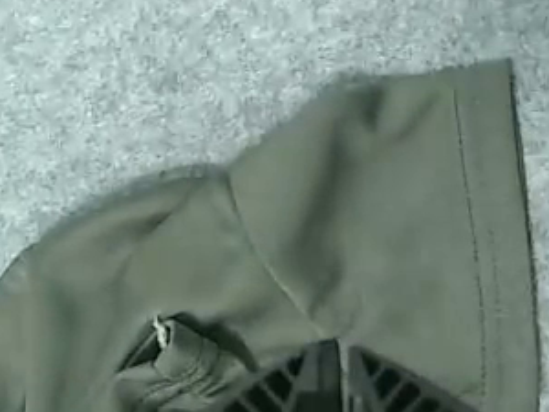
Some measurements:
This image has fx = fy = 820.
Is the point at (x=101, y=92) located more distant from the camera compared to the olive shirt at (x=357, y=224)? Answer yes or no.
yes
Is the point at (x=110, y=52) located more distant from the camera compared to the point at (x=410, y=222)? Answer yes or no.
yes
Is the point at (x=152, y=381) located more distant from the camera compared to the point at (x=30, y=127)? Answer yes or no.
no
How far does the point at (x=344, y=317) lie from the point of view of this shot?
approximately 262 mm
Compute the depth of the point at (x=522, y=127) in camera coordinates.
approximately 253 mm
